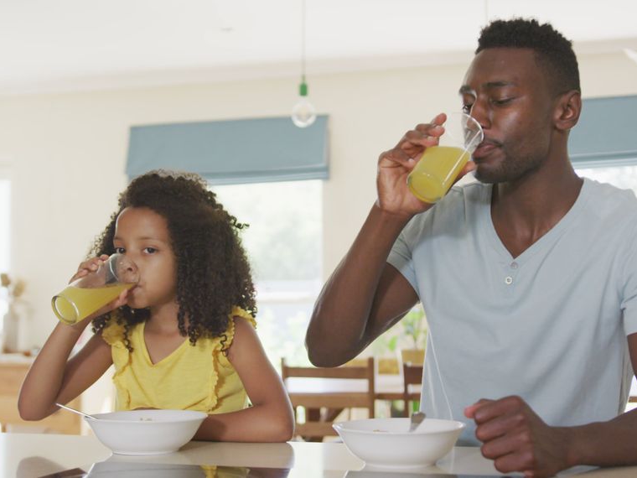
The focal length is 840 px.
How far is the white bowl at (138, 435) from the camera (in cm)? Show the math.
Edges: (85, 418), (205, 418)
Real size: about 16.1 cm
Size in pixels = 205 - 85 = 120 px
Depth = focal length * real size / size in pixels = 840 * 16.1 / 120 = 112.7 cm
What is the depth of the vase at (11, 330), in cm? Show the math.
Edges: (10, 306), (10, 353)
Real size: about 29.9 cm
Size in pixels = 353 - 306 = 47 px
Depth = focal length * real size / size in pixels = 840 * 29.9 / 47 = 534.4 cm
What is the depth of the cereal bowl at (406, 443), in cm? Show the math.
Edges: (333, 428), (464, 428)
Real size: about 15.8 cm
Size in pixels = 464 - 333 = 131 px
Depth = focal length * real size / size in pixels = 840 * 15.8 / 131 = 101.3 cm
